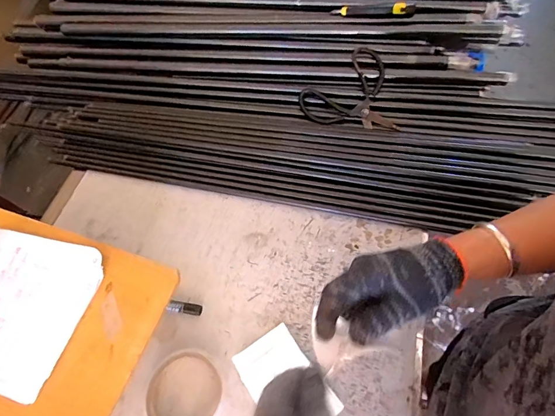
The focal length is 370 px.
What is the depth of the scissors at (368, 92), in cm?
68.5
